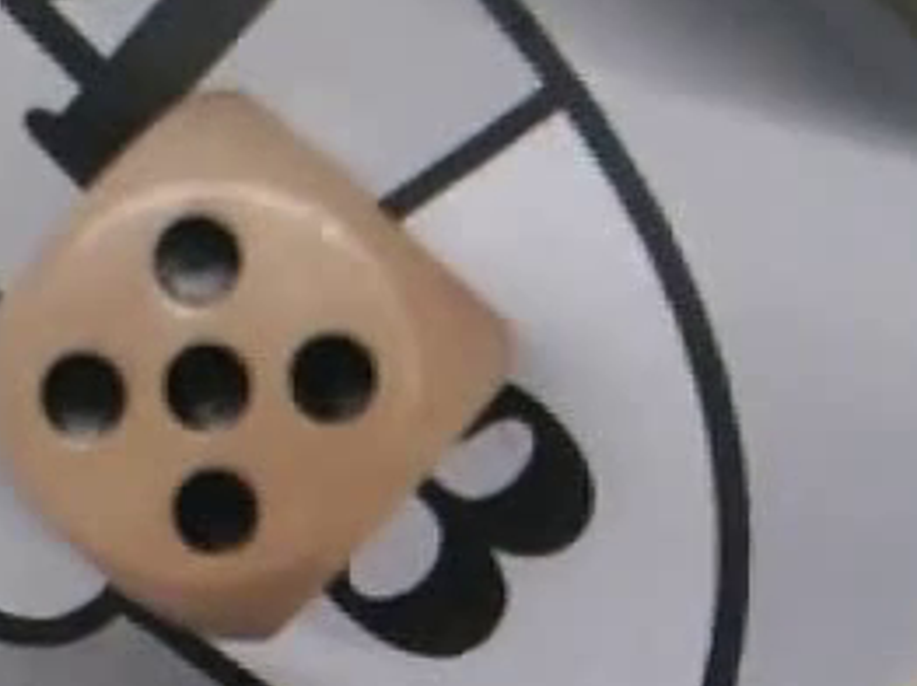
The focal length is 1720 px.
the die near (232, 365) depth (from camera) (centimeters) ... 11.0
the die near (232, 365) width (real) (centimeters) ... 2.8
